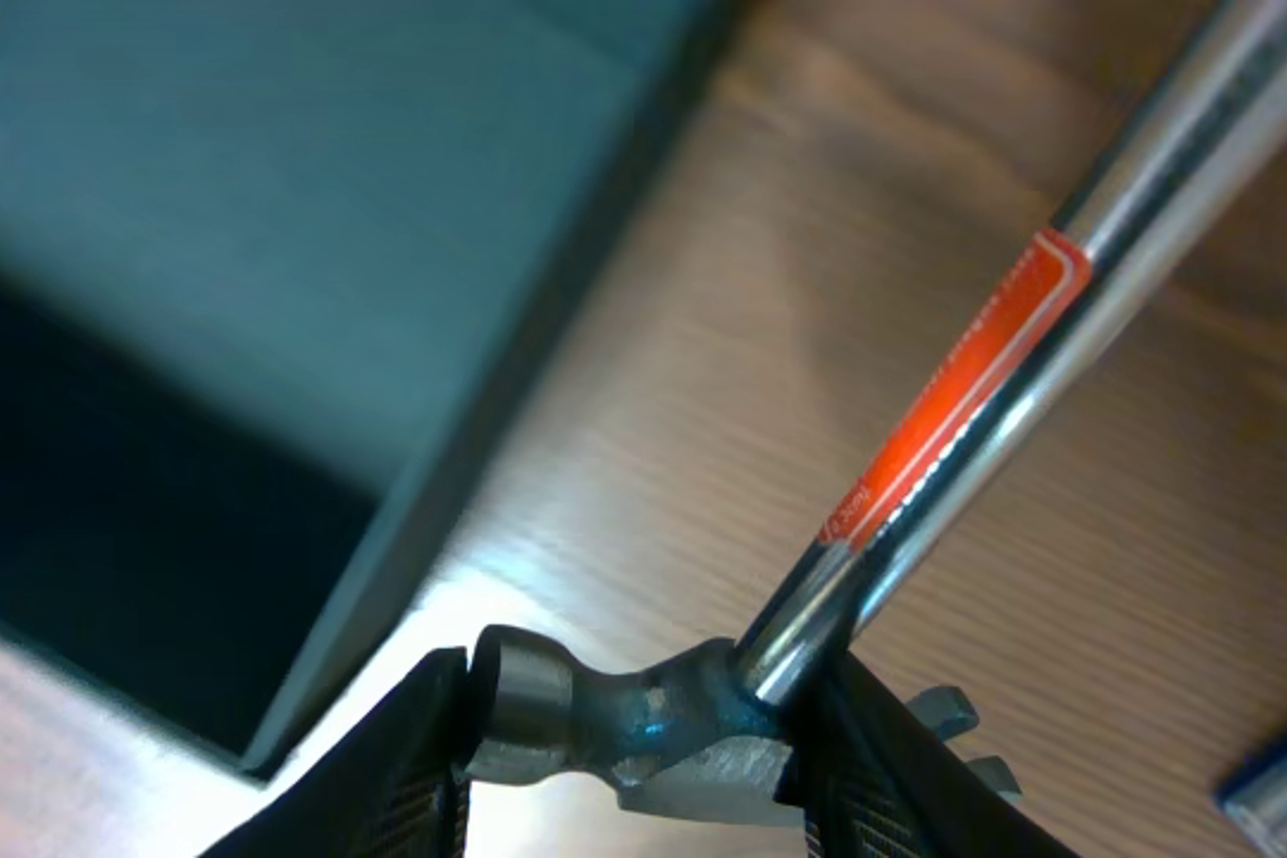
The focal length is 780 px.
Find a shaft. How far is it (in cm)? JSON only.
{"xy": [1271, 48], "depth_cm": 6.0}
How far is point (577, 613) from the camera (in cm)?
23.2
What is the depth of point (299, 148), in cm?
21.4
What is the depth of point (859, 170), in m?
0.212
